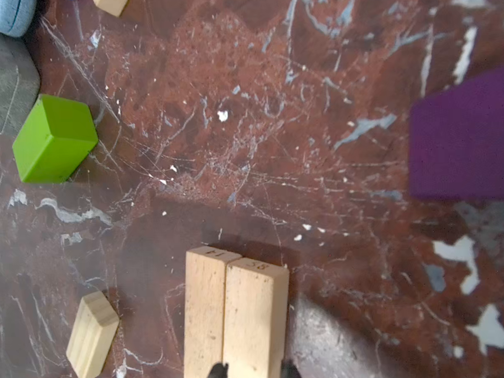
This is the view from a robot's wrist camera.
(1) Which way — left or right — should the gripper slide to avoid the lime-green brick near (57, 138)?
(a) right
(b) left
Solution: a
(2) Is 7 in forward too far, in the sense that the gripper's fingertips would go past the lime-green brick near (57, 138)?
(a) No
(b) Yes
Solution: b
